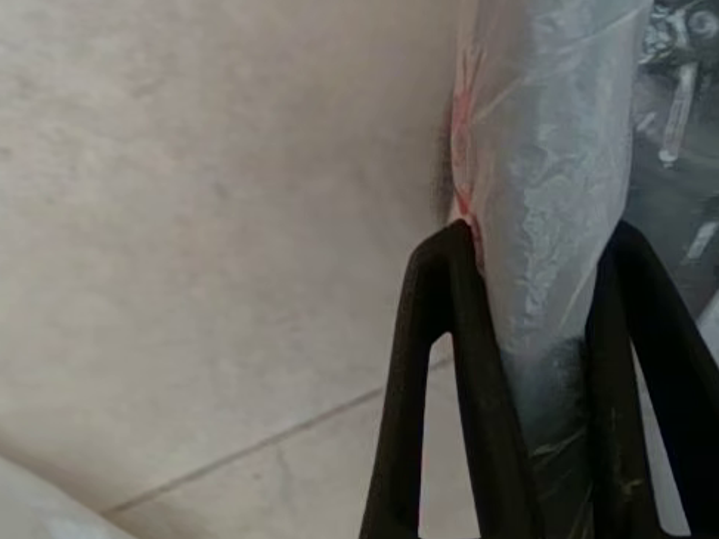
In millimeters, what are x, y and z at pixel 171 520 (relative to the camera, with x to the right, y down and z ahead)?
(-80, 108, 426)

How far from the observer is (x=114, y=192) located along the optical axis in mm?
416

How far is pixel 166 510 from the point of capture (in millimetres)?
426

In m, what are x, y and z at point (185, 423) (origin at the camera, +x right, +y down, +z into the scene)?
(-0.073, 0.066, 0.425)

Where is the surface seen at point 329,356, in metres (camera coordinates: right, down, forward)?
(-0.012, 0.038, 0.431)

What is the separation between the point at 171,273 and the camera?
1.381 feet

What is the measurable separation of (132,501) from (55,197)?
132 mm

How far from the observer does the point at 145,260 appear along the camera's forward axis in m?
0.419

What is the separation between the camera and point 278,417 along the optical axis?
0.430 metres

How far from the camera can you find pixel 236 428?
0.428 m

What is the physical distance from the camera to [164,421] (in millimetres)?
423

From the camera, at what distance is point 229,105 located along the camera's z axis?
0.419m

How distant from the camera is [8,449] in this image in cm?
41.1
